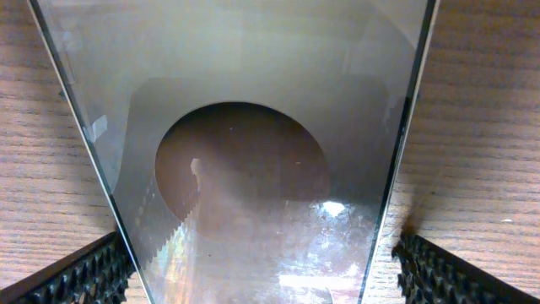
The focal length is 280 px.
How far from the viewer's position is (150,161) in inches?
2.77

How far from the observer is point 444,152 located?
76 millimetres

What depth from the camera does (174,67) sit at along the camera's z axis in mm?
58

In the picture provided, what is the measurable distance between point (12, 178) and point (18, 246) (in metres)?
0.032

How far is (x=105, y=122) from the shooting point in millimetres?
65

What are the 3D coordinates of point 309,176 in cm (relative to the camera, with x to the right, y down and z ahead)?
(1.0, 0.6, 7.1)

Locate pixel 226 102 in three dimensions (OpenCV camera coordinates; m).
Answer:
(-0.010, -0.011, 0.062)

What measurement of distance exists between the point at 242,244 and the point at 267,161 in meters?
0.031

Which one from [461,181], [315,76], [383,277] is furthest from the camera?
[383,277]

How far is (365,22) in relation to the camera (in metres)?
0.054

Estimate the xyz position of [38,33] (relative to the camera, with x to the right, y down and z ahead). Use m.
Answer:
(-0.054, -0.027, 0.062)

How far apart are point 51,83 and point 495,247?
0.144 m

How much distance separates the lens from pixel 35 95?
70 millimetres

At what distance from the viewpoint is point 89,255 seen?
0.246 ft

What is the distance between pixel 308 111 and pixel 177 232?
0.054 meters

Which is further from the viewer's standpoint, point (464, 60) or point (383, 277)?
point (383, 277)

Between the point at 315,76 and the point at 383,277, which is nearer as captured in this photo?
the point at 315,76

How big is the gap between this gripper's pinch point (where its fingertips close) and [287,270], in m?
0.009

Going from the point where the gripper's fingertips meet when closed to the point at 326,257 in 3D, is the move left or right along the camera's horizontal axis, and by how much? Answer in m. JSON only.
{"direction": "right", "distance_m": 0.018}

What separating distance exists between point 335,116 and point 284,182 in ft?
0.073

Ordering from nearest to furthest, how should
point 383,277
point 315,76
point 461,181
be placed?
point 315,76 → point 461,181 → point 383,277

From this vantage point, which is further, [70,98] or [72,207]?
[72,207]

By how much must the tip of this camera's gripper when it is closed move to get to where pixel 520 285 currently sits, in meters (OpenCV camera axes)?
(0.095, 0.017, 0.008)

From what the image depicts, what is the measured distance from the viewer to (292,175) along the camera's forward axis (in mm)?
72

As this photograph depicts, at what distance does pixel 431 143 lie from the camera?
7.4 cm

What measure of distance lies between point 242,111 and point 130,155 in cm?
3.1
